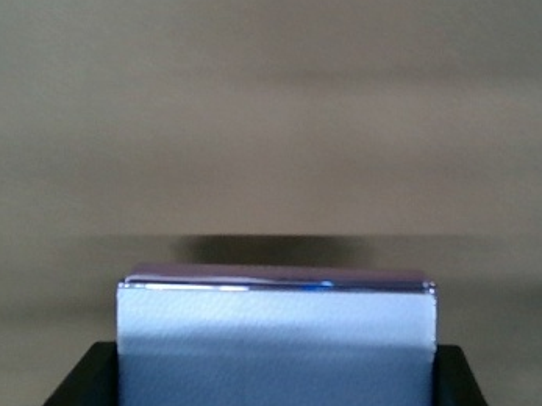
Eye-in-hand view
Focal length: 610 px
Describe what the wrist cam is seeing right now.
A pale blue, finely textured flat-faced object with a shiny dark top edge sits at the bottom of the frame, with black gripper parts on either side of it. Behind it is a blurry grey-brown surface with a dark smudge or shadow just above the object. Nothing else is clearly visible.
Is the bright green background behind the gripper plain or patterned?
The background isn't green; it's a plain, blurry grey-brown.
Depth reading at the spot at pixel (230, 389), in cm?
14.2 centimetres
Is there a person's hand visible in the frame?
No, there's no hand in view.
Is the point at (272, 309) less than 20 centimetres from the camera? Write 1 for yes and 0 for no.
1
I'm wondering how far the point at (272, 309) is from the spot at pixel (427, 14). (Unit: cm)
8.3 centimetres
